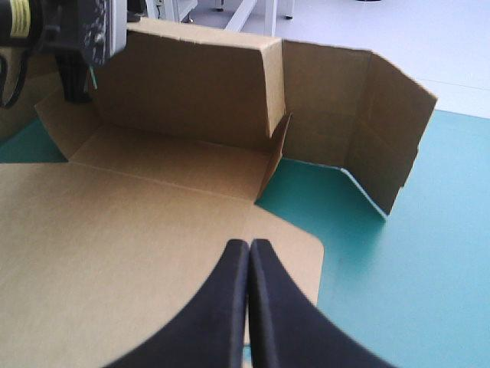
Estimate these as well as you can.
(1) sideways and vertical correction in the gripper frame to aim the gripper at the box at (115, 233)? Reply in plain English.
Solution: In the tool frame, pointing the fingers straight at the box at (115, 233) calls for a shift of 0.151 metres left and 0.155 metres down.
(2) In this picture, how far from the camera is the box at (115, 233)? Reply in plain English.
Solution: Looking through the camera, the box at (115, 233) is about 0.439 metres away.
